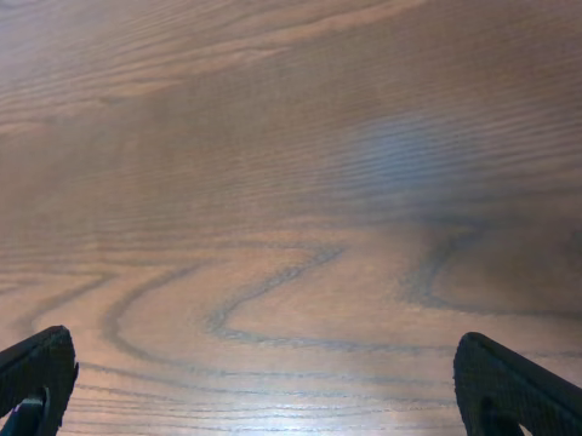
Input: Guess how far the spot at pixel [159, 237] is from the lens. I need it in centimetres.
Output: 31.8 centimetres
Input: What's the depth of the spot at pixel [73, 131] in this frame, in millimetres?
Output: 393 millimetres
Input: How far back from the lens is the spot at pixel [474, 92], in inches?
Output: 10.7 inches
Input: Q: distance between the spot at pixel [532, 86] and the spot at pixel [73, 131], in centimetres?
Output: 40.4 centimetres
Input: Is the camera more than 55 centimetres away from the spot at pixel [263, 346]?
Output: No
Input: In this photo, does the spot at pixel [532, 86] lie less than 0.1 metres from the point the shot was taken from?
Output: No
